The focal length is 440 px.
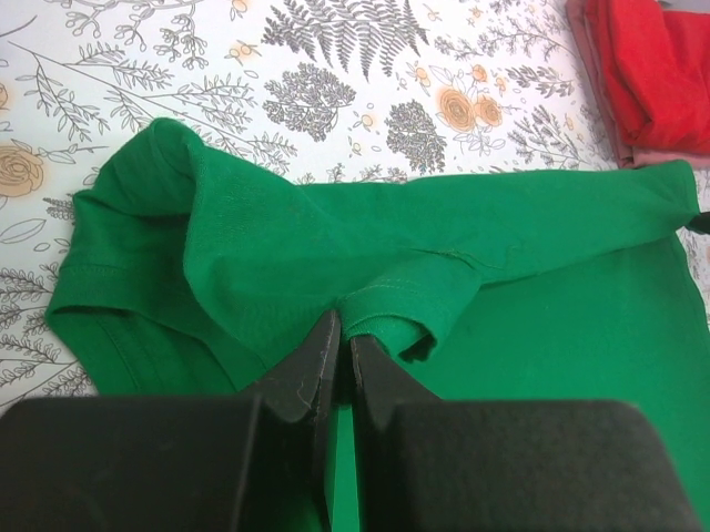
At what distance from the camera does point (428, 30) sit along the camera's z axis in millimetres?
376

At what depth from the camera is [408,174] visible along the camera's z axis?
32.8 cm

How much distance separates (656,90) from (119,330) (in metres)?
0.532

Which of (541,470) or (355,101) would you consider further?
(355,101)

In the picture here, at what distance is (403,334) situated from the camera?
0.153m

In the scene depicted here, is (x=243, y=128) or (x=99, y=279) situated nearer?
(x=99, y=279)

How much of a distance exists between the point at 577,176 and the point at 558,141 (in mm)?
59

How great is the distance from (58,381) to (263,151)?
0.168 meters

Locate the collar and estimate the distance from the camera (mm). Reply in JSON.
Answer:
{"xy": [383, 300], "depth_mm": 156}

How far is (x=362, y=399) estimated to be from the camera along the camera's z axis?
7.8 cm

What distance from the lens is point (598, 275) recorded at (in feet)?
1.343

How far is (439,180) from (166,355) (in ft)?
0.736

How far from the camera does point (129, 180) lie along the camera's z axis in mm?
200

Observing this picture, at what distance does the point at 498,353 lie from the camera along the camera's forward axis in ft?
1.083

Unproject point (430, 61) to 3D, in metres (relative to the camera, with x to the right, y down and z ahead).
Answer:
(0.072, -0.178, 0.368)

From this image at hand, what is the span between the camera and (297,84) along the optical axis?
0.979ft

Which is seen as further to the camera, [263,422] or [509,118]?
[509,118]

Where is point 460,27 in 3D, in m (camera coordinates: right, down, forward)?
(0.106, -0.225, 0.399)
